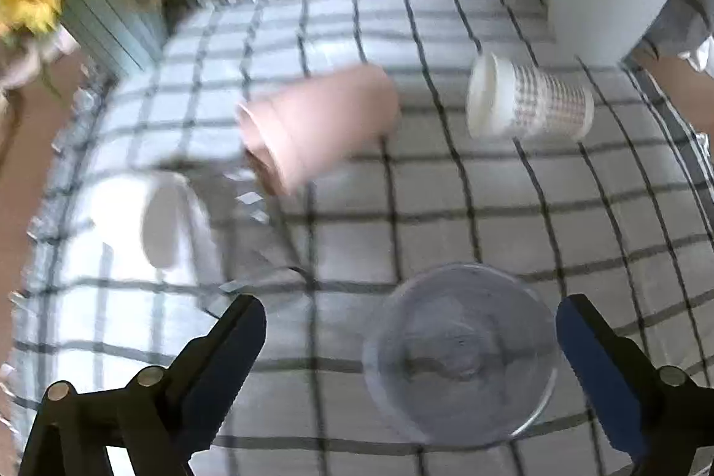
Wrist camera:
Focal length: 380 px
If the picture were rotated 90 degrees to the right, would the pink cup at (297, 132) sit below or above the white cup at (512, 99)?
Above
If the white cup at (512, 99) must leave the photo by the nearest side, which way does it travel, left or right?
Right
